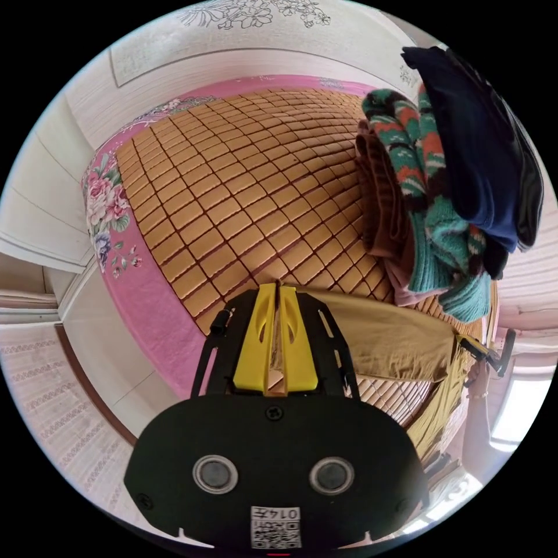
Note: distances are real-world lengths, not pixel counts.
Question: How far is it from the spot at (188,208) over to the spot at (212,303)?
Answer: Around 4.3 inches.

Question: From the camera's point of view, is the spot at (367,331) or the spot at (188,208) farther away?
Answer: The spot at (367,331).

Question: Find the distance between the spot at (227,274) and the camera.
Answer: Around 6.3 inches.

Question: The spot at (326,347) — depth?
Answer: Around 3.0 inches.

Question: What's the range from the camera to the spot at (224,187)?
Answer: Around 6.5 inches.

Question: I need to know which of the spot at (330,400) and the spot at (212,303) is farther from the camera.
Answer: The spot at (212,303).

